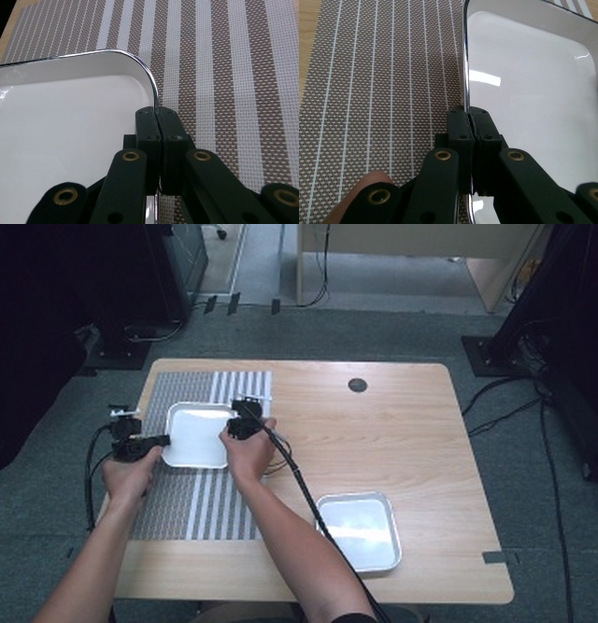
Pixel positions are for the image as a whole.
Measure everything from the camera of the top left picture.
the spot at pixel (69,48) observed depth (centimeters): 20.0
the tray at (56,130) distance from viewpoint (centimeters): 14.0
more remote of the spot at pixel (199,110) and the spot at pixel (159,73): spot at pixel (159,73)
